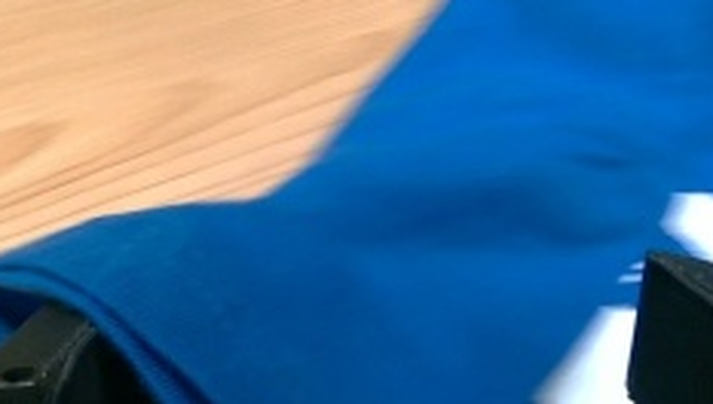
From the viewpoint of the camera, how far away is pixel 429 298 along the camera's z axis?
10.7cm

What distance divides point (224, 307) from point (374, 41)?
0.339ft

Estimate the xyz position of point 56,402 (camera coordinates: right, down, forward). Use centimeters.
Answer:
(-3.0, 2.0, 6.3)

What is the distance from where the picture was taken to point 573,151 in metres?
0.14

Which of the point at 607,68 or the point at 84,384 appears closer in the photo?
the point at 84,384

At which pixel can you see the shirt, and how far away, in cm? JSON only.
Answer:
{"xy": [332, 350], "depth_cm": 9.5}

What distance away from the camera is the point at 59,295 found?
0.08 metres

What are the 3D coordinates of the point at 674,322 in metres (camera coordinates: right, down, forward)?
(0.040, 0.015, 0.084)

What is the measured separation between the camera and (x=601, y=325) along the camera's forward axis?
0.377ft

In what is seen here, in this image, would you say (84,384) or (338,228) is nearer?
(84,384)

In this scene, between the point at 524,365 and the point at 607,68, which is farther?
the point at 607,68

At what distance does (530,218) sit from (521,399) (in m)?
0.04

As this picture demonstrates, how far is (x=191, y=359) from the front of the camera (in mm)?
83

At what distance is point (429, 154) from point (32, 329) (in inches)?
3.09

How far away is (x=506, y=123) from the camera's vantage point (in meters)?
0.14

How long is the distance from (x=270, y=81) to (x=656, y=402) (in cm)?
11.3

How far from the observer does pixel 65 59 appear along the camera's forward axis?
0.16 metres

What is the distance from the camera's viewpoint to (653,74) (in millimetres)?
172
